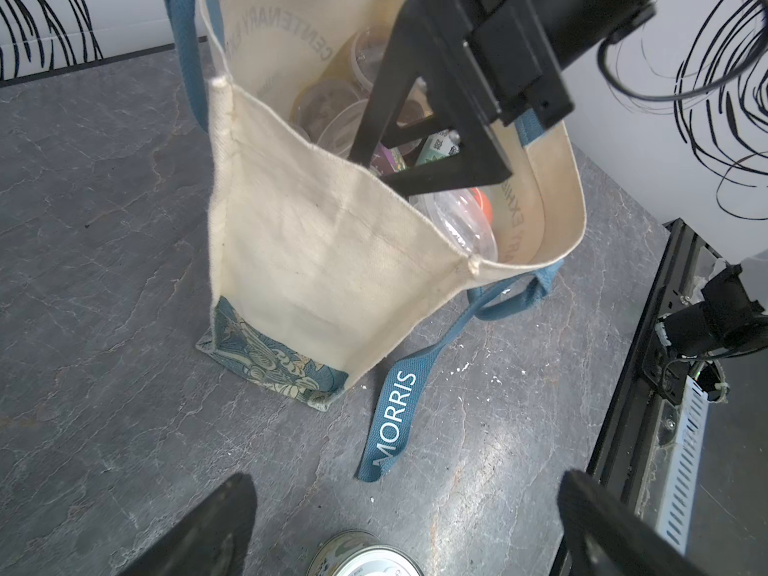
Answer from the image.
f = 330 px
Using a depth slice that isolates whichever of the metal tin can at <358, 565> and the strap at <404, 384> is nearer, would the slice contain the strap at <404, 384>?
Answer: no
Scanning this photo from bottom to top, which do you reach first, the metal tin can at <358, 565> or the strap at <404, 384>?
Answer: the metal tin can
